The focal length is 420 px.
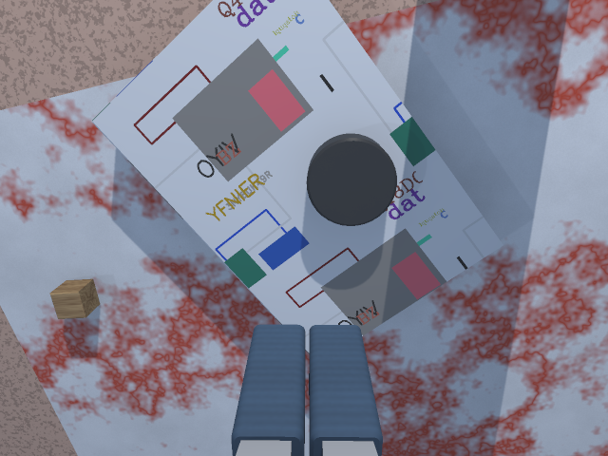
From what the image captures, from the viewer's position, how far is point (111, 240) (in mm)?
282

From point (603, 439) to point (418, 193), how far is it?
261mm

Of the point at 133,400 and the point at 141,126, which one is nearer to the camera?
the point at 141,126

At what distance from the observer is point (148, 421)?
33.3 centimetres

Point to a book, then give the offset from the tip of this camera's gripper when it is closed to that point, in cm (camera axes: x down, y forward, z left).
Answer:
(256, 147), offset (-6.7, 15.0, 2.6)

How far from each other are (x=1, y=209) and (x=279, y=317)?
20.0 cm

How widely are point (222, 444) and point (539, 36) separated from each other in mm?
359

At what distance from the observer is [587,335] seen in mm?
290

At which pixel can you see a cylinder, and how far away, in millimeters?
(351, 180), 208 millimeters

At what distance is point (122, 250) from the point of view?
28.4 cm

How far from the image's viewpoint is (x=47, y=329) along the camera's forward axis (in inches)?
12.13

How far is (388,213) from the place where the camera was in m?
0.234

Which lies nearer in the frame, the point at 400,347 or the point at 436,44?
the point at 436,44

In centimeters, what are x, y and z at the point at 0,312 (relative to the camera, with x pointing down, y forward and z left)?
(6.2, 30.5, 22.3)

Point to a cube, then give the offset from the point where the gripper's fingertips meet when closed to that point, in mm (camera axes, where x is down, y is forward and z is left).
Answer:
(75, 298), offset (23, 199, 152)

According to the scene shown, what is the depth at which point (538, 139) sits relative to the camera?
24.8 cm

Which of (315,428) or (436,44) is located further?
(436,44)

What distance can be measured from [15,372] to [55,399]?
36mm

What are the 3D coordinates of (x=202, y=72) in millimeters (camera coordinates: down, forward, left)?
(-80, 214, 52)

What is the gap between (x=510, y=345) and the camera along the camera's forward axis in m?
0.295
